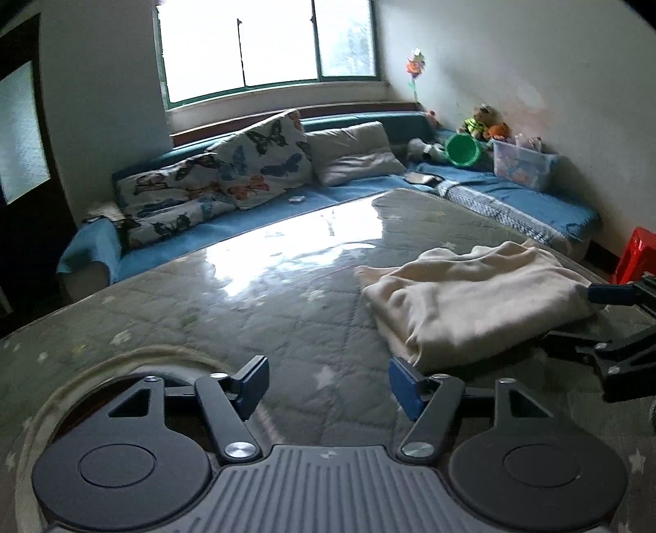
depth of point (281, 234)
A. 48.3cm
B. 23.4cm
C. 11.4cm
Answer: A
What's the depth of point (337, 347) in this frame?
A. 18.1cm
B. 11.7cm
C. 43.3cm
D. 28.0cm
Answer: D
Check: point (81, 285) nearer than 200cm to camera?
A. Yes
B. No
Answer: A
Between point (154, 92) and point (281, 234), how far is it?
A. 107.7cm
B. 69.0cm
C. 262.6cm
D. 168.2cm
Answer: D
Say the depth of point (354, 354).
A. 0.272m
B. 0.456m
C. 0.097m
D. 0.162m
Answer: A
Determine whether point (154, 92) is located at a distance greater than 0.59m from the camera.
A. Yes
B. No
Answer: A
